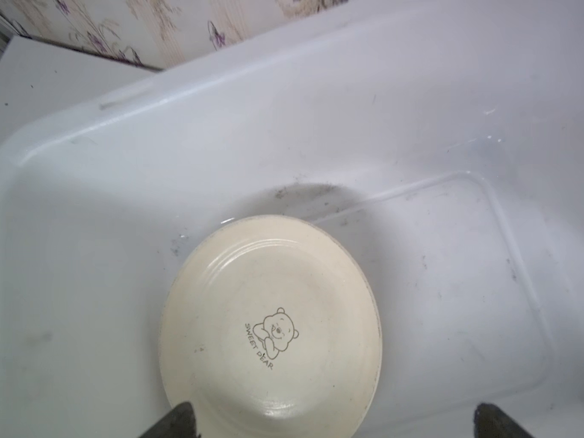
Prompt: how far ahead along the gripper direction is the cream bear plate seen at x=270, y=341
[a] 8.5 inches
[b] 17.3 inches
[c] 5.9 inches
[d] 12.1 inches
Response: c

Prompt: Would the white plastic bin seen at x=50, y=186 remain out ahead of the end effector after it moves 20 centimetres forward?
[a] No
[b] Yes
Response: a

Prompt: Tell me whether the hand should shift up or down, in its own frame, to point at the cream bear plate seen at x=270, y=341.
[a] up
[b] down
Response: b

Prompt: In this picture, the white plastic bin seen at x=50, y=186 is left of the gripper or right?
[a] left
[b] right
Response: a

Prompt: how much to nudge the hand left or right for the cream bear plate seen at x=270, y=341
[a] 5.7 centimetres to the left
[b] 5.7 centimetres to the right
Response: a

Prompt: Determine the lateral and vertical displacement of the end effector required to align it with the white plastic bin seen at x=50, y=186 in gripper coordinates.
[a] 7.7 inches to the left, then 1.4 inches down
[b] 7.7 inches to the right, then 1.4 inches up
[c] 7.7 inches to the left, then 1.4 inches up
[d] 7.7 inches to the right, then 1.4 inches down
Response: c

